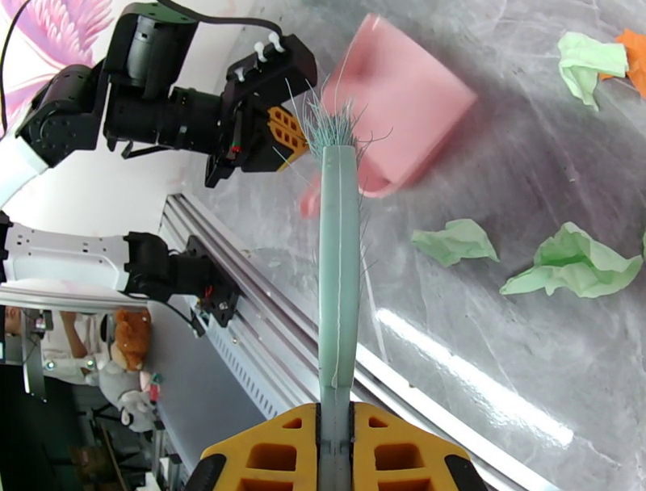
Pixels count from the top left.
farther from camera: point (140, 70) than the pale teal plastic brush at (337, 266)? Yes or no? yes
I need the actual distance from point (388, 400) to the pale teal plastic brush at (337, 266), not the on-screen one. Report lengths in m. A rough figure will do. 0.25 m
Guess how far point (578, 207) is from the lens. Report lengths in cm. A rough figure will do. 19 cm
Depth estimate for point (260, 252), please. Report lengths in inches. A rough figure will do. 17 in
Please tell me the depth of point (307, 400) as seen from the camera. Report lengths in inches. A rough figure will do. 14 in
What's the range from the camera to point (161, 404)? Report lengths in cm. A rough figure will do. 68 cm
